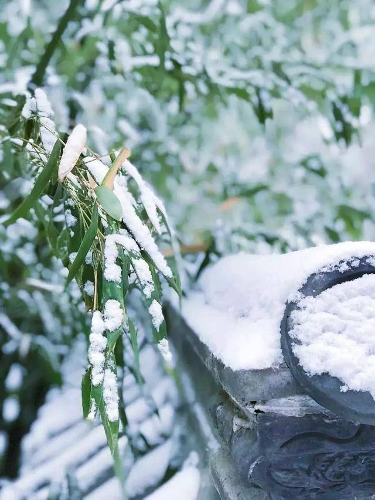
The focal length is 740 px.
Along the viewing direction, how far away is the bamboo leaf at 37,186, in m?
Depth: 0.658 metres.
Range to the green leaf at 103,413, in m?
The green leaf at 103,413 sits about 0.583 metres away.
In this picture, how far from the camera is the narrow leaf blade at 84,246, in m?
0.609 metres from the camera.
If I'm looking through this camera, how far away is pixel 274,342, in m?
Its depth is about 0.624 metres.
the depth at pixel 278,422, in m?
I'd estimate 0.639 metres.
